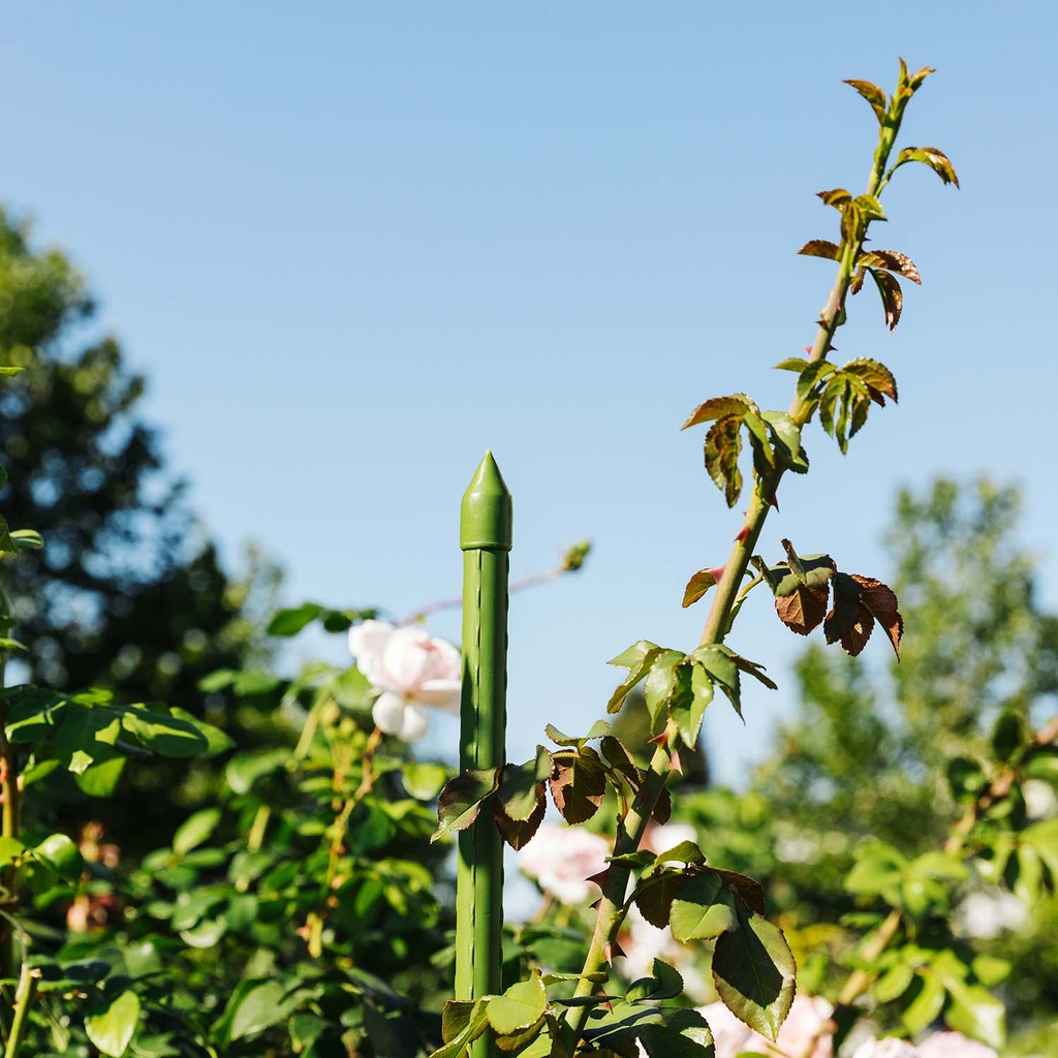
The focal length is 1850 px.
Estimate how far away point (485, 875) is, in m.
0.599
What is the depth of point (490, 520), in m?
0.629
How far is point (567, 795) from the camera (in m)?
0.555
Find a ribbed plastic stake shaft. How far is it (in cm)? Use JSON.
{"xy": [485, 727], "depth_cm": 60.9}
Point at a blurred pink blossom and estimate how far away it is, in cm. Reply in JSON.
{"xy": [405, 675], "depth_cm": 79.8}
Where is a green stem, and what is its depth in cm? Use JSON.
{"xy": [718, 609], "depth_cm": 56.1}
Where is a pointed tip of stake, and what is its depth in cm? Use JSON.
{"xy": [486, 509], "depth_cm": 63.0}
